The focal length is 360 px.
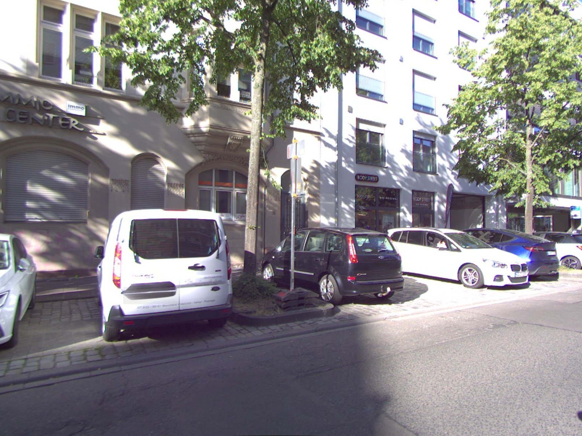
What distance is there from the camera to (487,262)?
31.4 feet

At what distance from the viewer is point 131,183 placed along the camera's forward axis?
440 inches

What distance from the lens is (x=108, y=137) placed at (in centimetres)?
1065

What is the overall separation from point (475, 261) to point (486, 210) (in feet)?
46.4

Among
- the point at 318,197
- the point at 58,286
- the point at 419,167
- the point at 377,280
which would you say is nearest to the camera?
the point at 377,280

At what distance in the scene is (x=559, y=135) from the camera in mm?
15490

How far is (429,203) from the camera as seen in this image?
64.1ft

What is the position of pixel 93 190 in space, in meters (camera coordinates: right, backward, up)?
(-5.96, -10.59, 0.78)

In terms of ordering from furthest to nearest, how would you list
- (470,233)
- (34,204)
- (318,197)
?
1. (318,197)
2. (470,233)
3. (34,204)

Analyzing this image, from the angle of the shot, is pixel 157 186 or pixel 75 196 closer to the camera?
pixel 75 196

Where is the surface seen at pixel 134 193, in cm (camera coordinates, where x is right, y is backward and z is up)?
(-498, -1123, 75)

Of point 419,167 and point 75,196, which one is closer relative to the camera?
point 75,196

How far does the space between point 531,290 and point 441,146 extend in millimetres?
11560

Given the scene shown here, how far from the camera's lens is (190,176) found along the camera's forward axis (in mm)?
12224

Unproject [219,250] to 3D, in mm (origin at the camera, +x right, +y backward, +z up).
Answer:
(-1045, -5199, -457)

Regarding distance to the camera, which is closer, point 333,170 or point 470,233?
point 470,233

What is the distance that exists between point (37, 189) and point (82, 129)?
207 cm

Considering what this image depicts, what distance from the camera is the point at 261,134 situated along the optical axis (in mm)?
7959

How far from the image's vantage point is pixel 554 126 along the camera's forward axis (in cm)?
1400

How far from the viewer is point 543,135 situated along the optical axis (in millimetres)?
14545

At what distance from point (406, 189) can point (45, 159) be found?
49.2 feet

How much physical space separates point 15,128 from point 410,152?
16.0 m

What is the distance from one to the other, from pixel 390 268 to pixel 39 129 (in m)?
9.88
